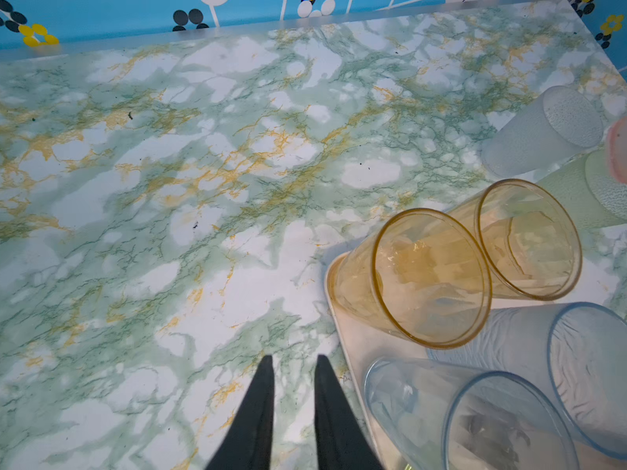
how wide the frosted tumbler at x=555, y=128 is in m? Just the number.
=> 0.07
Which is nearer to us in this shot, the frosted tumbler at x=555, y=128 or the tall amber tumbler at x=549, y=258?
=> tall amber tumbler
